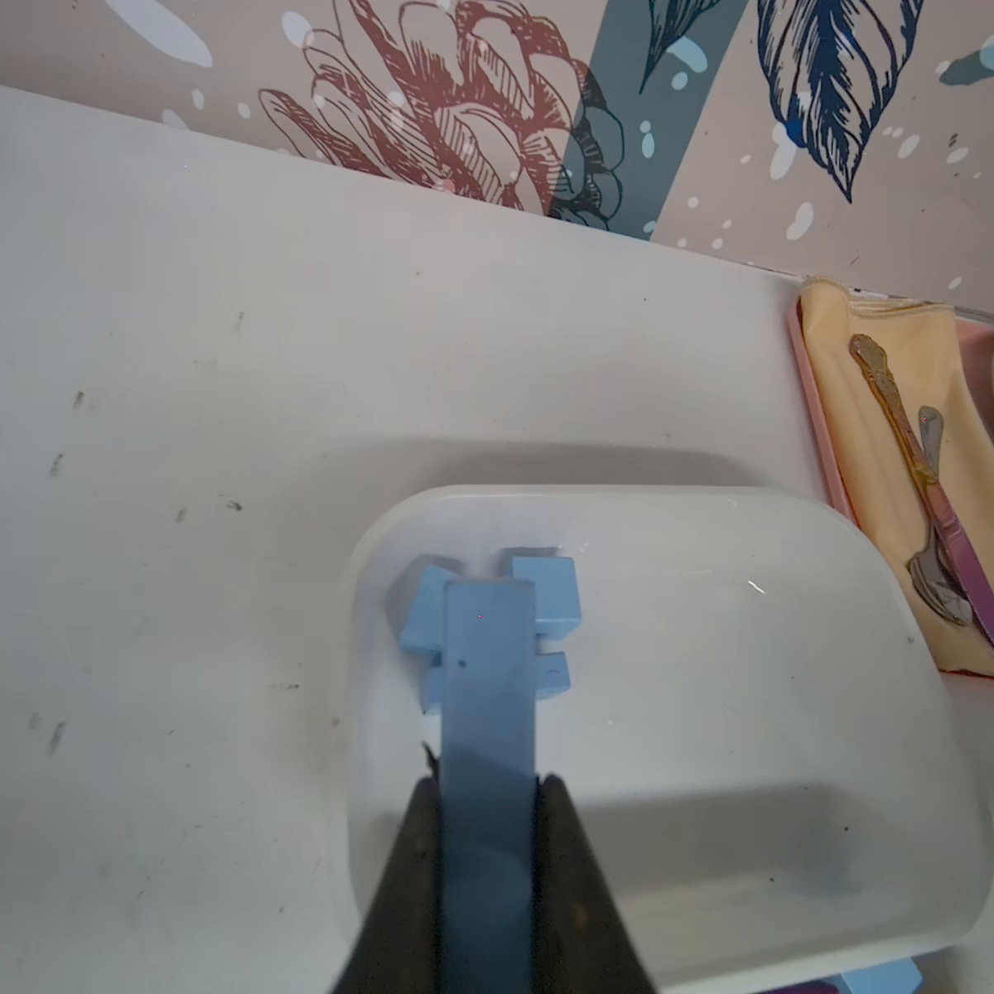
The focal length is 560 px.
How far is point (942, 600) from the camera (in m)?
0.312
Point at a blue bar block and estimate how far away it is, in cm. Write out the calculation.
Position in the image: (486, 722)
Opposite edges: (440, 786), (536, 787)
Span in pixels = √((536 - 440)² + (787 - 786)²) = 96 px
True span ≈ 1.4 cm
Depth = focal length × true span / span in pixels = 560 × 1.4 / 96 = 8.2 cm
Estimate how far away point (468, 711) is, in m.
0.082
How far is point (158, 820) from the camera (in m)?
0.213
